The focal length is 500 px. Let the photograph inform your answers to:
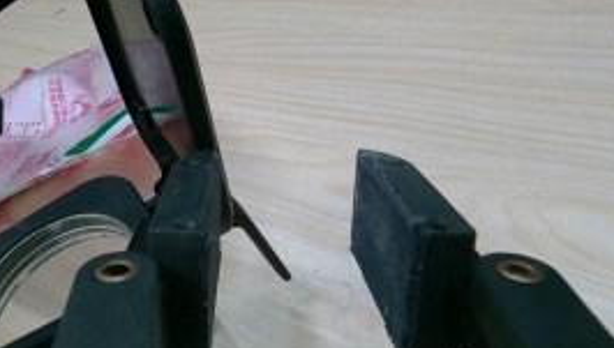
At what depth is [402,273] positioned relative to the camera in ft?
0.275

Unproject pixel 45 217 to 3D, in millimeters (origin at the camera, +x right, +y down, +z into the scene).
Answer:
(-89, 15, 161)

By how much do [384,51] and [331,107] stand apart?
5.8 centimetres

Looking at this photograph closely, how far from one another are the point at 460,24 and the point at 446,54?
0.107ft

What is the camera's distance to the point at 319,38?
35.5 centimetres

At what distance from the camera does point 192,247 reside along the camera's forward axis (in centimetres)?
7.0

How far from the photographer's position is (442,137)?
0.266 metres

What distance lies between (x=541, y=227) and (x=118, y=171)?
0.227 meters

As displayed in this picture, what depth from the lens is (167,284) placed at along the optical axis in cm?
7.1

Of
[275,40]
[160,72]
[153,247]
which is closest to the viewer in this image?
[153,247]

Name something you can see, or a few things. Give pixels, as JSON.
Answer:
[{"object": "lid", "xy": [137, 31]}]

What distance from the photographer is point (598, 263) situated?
0.205 meters

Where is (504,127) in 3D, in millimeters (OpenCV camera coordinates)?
(97, -23, 263)

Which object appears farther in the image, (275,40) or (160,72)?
(275,40)

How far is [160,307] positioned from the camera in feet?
0.205

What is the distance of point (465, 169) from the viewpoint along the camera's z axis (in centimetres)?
24.9

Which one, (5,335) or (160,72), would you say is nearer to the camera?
(160,72)

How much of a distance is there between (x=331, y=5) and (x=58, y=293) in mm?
277
